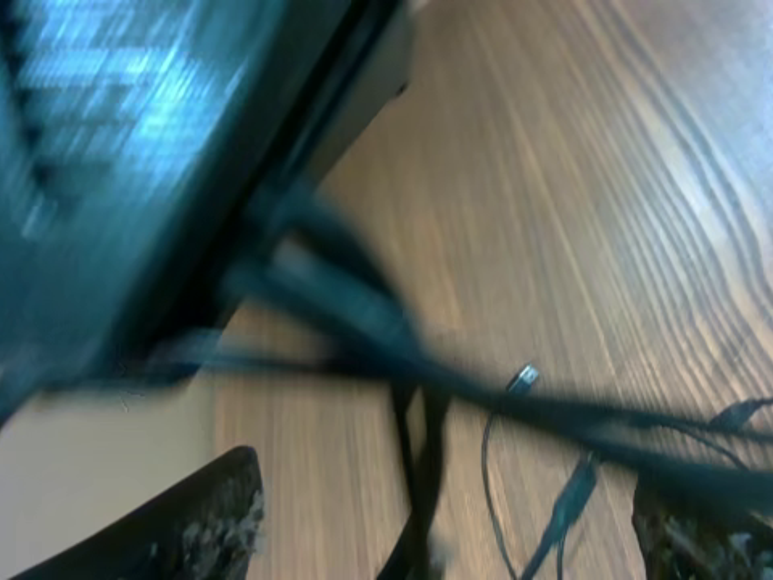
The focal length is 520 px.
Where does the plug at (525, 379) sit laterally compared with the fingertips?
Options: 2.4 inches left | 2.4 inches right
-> 2.4 inches right
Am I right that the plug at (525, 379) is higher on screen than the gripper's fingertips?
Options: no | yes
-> yes
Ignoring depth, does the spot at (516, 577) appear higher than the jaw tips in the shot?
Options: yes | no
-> no
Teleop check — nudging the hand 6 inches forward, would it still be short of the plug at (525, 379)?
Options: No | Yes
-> Yes
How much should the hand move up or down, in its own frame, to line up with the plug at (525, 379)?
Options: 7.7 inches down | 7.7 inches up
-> 7.7 inches down
